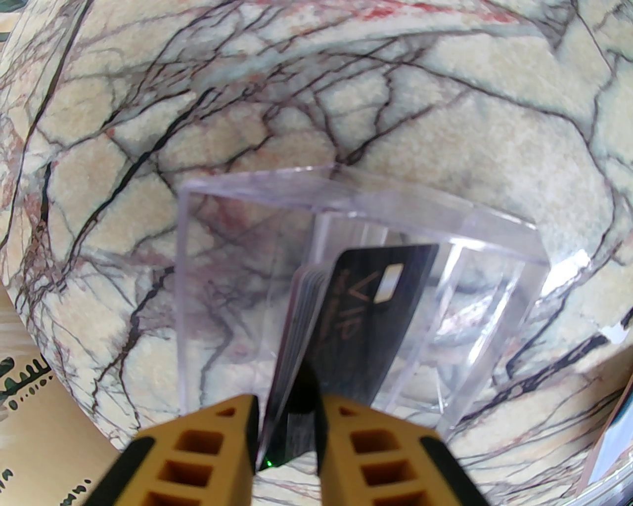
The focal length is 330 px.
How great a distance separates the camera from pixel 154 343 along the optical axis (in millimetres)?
193

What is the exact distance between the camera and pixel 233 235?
148 millimetres

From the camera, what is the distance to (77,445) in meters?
0.311

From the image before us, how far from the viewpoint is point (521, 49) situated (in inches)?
3.30

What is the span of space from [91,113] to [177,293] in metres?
0.117

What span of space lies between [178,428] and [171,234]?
0.111 m

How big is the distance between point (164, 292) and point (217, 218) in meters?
0.059

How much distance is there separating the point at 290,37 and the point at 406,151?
65mm

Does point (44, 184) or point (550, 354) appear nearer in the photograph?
point (550, 354)

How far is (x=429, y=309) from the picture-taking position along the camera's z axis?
13.0 cm

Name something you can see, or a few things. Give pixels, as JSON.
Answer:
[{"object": "clear plastic box", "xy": [233, 257]}]

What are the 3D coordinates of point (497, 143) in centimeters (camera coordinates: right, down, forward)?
(7.9, -3.8, 10.1)

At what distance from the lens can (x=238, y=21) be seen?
116 millimetres

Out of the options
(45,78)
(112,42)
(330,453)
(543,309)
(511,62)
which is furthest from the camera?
(45,78)

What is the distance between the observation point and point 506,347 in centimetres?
12.1

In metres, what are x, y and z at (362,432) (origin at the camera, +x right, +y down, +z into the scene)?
(0.018, 0.046, 0.068)

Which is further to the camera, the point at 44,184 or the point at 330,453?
the point at 44,184

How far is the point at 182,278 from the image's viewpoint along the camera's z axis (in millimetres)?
167
